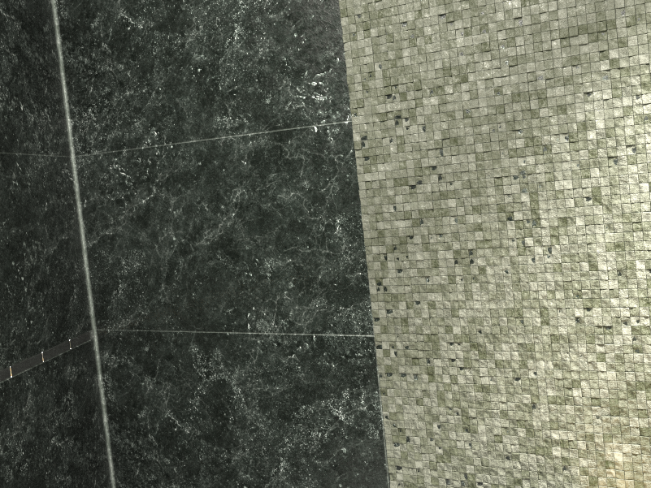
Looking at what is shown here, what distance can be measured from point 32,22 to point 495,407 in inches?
67.3

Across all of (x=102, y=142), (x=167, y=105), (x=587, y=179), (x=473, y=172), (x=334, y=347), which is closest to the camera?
(x=587, y=179)

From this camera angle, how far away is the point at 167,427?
90.9 inches

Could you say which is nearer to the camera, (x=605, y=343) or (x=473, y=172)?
(x=605, y=343)

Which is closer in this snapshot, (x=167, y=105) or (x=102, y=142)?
(x=167, y=105)

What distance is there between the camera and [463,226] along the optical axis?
5.41ft

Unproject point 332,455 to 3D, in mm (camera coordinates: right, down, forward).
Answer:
(23, 572, 1959)

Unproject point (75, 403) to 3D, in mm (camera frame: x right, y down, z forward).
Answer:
(-727, 474, 2297)

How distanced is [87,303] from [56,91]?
26.0 inches

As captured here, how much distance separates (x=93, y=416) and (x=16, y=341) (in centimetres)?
46

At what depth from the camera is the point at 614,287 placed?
1458 mm

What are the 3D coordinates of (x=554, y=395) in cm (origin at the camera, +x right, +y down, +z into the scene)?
(52, 35, 157)

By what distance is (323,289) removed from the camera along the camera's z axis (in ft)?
6.26

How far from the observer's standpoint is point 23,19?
7.20 feet

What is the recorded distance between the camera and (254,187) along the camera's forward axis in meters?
2.00

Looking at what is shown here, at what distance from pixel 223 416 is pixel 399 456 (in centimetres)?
59

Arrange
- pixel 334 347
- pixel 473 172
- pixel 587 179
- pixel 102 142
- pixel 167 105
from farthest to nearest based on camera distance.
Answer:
1. pixel 102 142
2. pixel 167 105
3. pixel 334 347
4. pixel 473 172
5. pixel 587 179

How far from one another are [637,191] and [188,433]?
4.97ft

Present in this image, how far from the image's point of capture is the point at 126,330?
236cm

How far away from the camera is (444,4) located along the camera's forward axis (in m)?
1.61

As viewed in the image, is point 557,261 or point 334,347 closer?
point 557,261

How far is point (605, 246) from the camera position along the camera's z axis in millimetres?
1459

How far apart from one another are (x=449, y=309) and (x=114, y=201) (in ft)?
3.79
